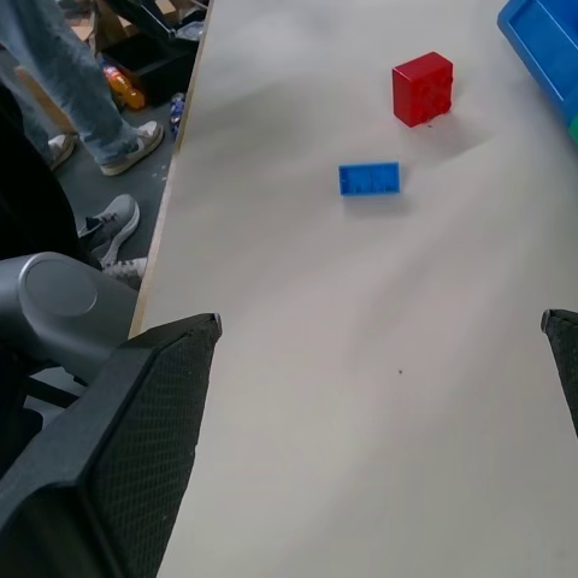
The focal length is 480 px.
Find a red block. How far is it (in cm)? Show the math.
Position in the image: (423, 81)
Edge pixels: (394, 101), (451, 77)
Apparent size = √((451 − 394)² + (101 − 77)²) = 62 px
Real size ≈ 3.6 cm
Distance from the camera = focal length × real size / apparent size = 480 × 3.6 / 62 = 27.9 cm
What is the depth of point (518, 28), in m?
0.290
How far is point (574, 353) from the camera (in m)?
0.090
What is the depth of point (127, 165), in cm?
141.3
